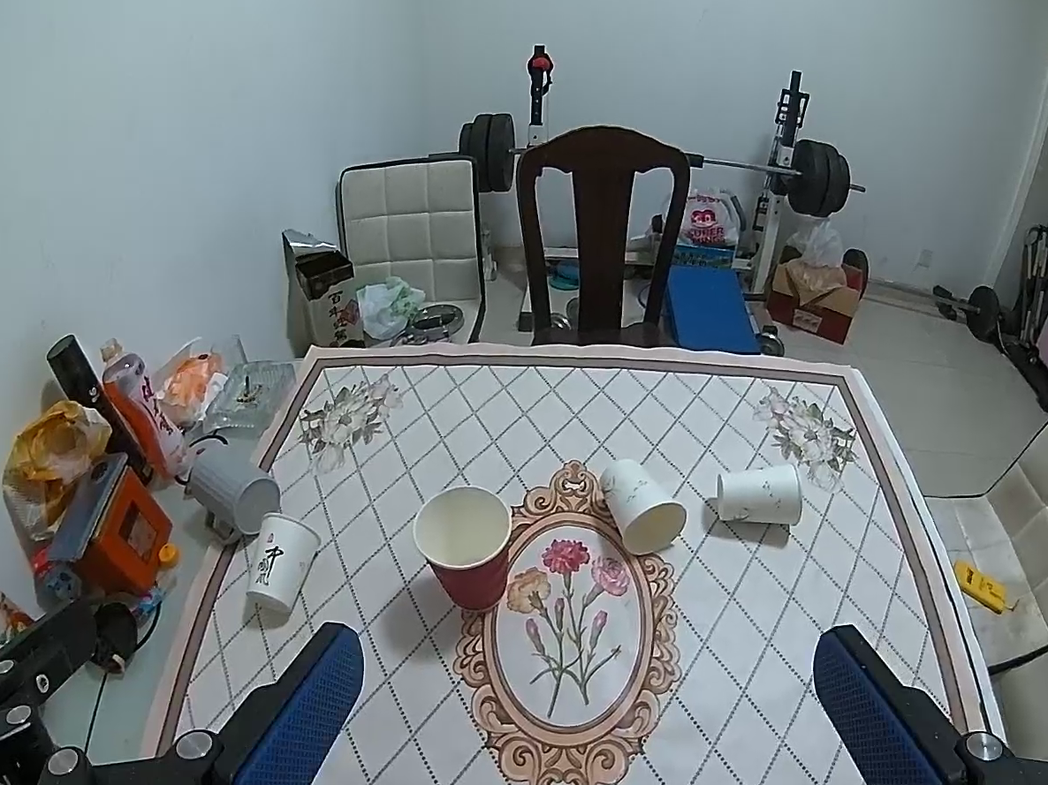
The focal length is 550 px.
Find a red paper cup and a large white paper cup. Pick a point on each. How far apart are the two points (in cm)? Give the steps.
Red paper cup: pixel (466, 524), depth ≈ 50.0 cm
Large white paper cup: pixel (647, 516), depth ≈ 55.5 cm
Offset across the image ≈ 17.4 cm
Depth offset = 55.5 − 50.0 = 5.5 cm
Distance = √(offset across the image² + depth offset²) = √(17.4² + 5.5²) = 18.2 cm
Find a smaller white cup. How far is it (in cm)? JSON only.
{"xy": [284, 552], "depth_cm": 51.0}
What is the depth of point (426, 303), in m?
1.490
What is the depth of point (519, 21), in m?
1.626
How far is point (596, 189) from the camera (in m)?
1.234
